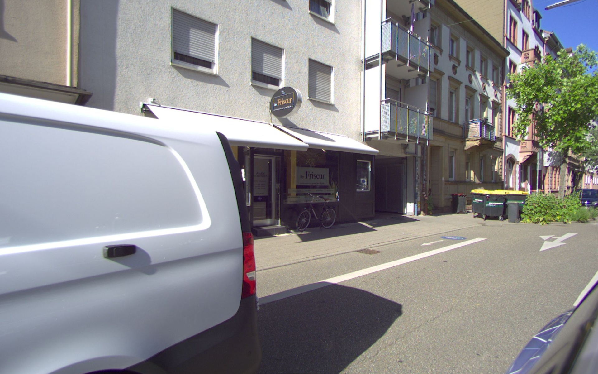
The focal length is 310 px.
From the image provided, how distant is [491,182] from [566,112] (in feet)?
26.6

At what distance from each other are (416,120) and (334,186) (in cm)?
422

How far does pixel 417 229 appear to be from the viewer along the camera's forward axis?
35.4 ft

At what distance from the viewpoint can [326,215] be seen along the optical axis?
1038 centimetres

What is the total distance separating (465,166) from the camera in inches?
726

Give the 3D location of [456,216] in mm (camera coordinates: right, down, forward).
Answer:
(7603, 1506, 14604)

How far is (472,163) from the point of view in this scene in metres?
19.5

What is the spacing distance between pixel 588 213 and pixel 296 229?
13739 mm

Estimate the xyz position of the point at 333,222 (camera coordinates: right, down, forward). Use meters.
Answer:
(1.32, 1.28, 10.52)

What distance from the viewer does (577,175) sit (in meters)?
40.9

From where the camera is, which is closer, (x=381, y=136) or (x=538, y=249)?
(x=538, y=249)

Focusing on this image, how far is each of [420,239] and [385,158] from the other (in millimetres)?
7776

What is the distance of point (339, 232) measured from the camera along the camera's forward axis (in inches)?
378

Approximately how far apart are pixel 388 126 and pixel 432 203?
19.6ft

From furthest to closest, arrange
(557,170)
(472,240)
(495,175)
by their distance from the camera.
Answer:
(557,170)
(495,175)
(472,240)

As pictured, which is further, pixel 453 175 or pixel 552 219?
pixel 453 175

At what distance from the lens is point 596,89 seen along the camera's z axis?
42.9 ft

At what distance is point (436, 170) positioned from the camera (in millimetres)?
16889

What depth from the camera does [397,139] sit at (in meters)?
13.1

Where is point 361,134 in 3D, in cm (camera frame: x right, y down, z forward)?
(262, -184, 1214)

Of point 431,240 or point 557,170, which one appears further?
point 557,170

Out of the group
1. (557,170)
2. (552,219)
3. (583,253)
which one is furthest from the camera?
(557,170)

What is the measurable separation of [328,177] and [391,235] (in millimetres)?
2879
